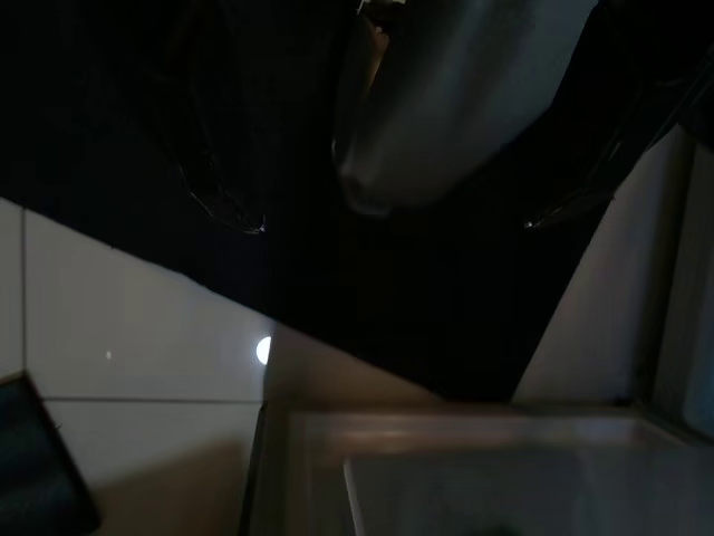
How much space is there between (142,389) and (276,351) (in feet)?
0.559

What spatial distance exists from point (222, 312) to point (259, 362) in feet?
0.258

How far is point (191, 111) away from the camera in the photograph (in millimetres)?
69

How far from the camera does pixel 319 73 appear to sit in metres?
0.514

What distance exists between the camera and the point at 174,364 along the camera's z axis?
54.6 centimetres

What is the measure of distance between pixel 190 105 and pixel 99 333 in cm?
55.0

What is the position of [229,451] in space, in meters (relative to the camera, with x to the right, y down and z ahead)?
(-0.165, 0.227, 0.570)

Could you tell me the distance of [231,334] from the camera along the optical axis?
551 mm

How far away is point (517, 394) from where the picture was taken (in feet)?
2.059

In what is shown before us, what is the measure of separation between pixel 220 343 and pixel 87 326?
0.157 meters

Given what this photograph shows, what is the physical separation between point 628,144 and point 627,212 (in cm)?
63.5

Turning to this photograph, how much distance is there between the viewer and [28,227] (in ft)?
1.658

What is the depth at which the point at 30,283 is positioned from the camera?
1.682 feet

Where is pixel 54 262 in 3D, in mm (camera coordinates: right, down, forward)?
(-355, -15, 513)

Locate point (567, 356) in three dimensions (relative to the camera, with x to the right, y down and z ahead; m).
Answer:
(0.302, 0.116, 0.632)

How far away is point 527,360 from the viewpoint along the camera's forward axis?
0.618 metres

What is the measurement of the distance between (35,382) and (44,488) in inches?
5.06

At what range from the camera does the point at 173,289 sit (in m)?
0.534
